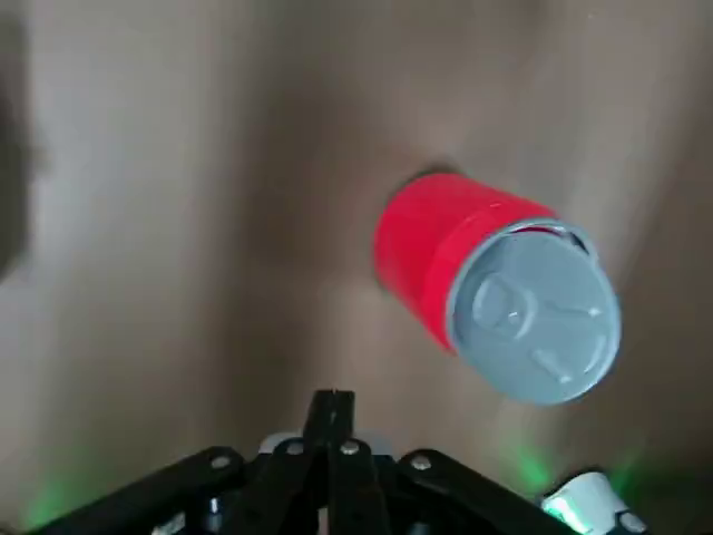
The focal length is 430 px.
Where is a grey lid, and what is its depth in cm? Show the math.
Location: (533, 314)
Endpoints: (464, 266), (610, 366)
Apparent size = sqrt((610 - 464)^2 + (366 - 266)^2) = 177 px
Real size ≈ 15.5 cm
Depth = focal length * real size / apparent size = 430 * 15.5 / 177 = 37.7 cm
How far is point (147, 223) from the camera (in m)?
0.485
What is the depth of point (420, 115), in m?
0.525
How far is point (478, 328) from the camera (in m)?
0.410
